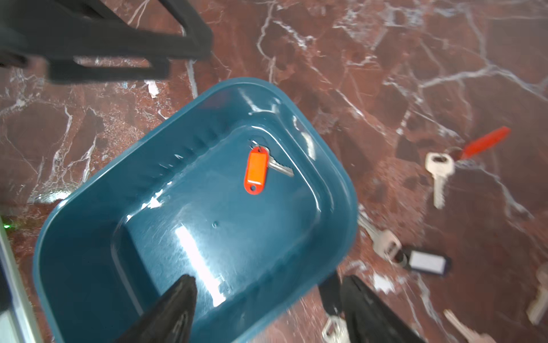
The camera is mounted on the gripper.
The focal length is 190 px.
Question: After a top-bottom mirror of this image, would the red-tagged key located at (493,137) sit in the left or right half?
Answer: Right.

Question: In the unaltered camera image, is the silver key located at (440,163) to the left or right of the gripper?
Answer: Right.

